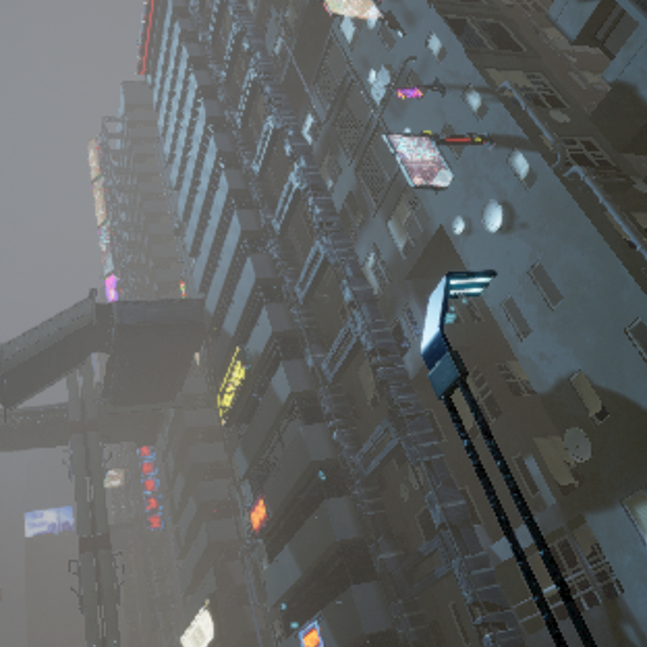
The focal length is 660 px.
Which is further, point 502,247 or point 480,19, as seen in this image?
point 480,19

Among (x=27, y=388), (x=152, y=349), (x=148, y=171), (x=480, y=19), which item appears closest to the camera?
(x=480, y=19)

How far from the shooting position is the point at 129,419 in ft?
183

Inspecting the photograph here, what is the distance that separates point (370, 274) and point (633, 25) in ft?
42.1

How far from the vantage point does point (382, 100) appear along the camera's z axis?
81.6 feet

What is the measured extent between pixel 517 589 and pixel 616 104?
47.4 feet

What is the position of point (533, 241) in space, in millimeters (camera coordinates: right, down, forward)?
(5682, -2367, 19119)

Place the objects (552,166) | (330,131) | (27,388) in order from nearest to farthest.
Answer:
(552,166) → (330,131) → (27,388)

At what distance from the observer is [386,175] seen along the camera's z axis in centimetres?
2579

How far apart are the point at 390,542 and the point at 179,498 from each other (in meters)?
36.4

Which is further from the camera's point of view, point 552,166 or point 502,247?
point 502,247

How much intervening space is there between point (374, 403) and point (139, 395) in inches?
950

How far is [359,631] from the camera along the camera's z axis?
2368cm

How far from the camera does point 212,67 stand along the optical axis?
3791cm

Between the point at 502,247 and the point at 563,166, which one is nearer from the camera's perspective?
the point at 563,166

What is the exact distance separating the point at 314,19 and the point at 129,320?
19.6 m

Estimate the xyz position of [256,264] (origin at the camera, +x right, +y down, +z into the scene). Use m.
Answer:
(-3.33, -2.90, 31.25)

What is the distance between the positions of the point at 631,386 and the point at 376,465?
9.62 meters

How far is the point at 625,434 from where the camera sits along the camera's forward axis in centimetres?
1715

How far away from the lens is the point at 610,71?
18.2 meters

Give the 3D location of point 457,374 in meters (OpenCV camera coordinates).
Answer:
(1.23, 0.45, 6.65)

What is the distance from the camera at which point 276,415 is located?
96.5ft

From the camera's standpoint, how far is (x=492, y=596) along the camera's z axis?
764 inches
